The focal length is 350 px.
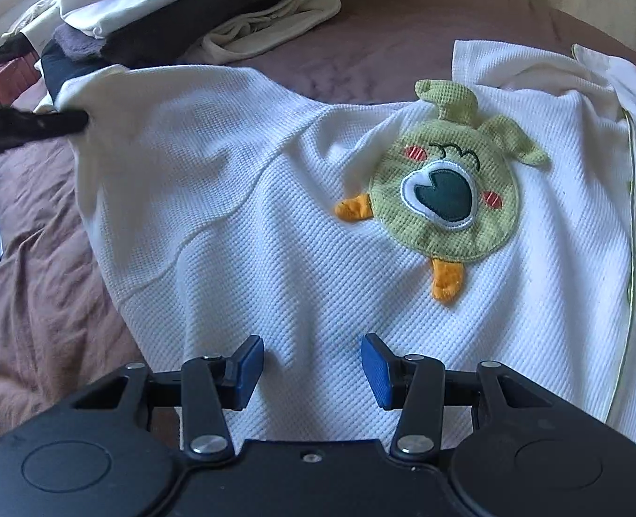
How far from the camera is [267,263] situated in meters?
0.170

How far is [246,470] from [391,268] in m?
0.131

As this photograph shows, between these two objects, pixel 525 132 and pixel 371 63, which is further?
pixel 371 63

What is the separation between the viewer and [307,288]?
0.165 m

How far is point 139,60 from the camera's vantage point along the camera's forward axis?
0.851 ft

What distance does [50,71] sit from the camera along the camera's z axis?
28.0 centimetres

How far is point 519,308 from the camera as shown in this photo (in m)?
0.159

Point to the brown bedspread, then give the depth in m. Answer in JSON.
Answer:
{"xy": [48, 296], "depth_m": 0.187}

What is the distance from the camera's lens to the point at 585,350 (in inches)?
5.72

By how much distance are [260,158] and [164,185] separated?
6.2cm

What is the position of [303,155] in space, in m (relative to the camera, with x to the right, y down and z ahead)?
(-0.009, -0.062, 0.204)

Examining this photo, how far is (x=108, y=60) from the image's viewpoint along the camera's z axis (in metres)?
0.245

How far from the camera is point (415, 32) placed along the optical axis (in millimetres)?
322

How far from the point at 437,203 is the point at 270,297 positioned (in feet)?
0.331

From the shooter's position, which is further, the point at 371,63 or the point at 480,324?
the point at 371,63

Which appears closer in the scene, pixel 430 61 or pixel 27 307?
pixel 27 307

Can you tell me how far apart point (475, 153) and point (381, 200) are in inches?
2.66

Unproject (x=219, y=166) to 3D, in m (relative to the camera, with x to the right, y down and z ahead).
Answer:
(-0.060, -0.057, 0.206)
